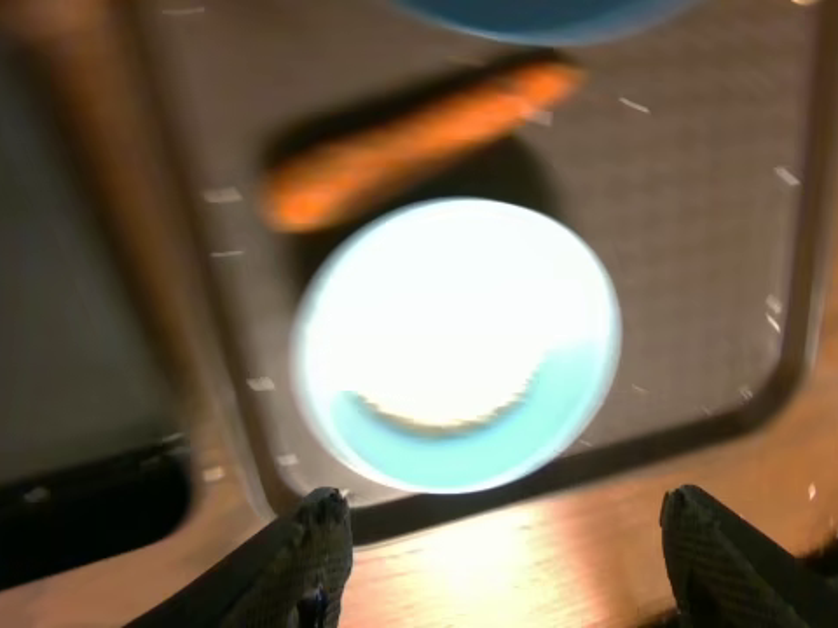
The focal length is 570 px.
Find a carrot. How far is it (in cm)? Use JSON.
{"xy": [344, 175], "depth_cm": 19.8}
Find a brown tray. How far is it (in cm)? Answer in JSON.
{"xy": [674, 164], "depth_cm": 26.5}
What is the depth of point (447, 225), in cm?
23.2
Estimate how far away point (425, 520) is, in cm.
29.1
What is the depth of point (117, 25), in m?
0.186
